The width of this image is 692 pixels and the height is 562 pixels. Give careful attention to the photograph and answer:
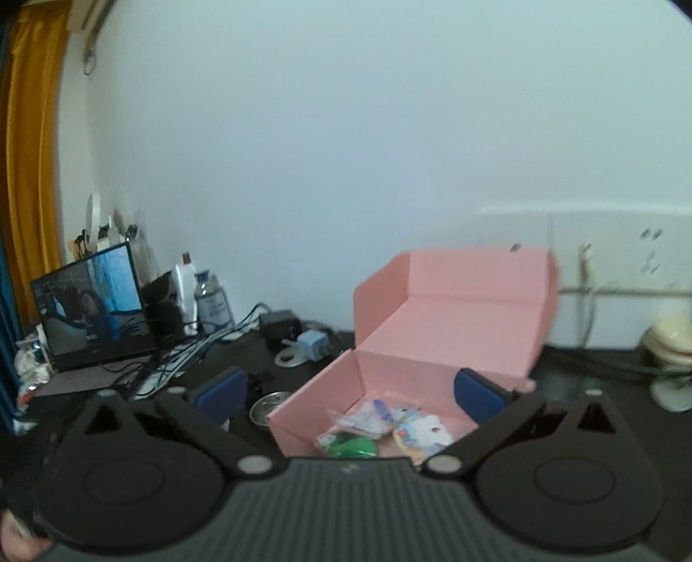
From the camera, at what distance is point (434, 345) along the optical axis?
11.20 inches

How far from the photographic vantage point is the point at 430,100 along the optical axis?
1.063 feet

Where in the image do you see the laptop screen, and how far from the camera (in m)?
[93, 298], 0.557 m

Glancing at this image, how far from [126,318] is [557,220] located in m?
0.779

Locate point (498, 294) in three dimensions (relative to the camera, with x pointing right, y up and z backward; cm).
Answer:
(16.2, 0.0, -32.0)

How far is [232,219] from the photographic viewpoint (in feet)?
1.962

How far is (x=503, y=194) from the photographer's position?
322 millimetres

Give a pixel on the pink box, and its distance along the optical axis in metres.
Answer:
(433,346), 0.283 metres

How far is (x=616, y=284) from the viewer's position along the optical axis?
26.6 centimetres

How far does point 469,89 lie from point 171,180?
706 mm

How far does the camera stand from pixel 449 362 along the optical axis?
0.846 feet

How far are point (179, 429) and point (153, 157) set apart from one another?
2.985 feet

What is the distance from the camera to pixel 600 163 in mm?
241

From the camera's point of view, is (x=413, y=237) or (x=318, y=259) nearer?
(x=413, y=237)

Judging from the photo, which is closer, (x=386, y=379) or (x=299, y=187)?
(x=386, y=379)

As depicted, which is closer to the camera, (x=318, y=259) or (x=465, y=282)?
(x=465, y=282)

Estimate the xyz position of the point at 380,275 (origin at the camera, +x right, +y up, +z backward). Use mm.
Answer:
(35, 21, -342)

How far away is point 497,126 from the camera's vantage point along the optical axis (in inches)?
11.60

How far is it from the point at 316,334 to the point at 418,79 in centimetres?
35.7
